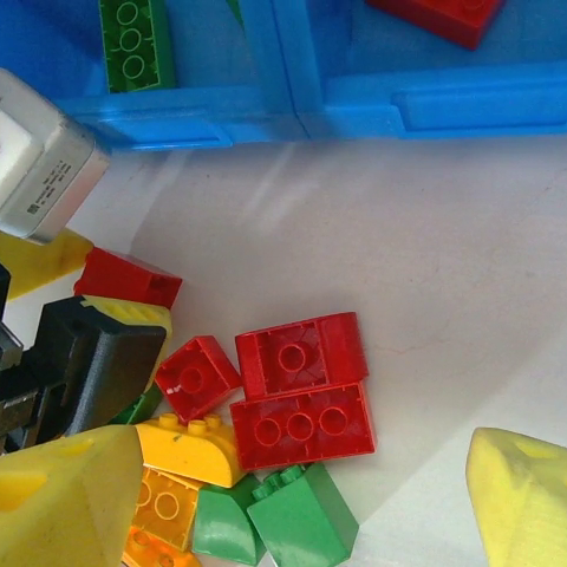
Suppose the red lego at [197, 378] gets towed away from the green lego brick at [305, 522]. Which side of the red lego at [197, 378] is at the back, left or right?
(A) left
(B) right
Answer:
B
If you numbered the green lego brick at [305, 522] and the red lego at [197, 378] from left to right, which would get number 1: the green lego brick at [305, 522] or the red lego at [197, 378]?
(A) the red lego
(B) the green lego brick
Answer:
A
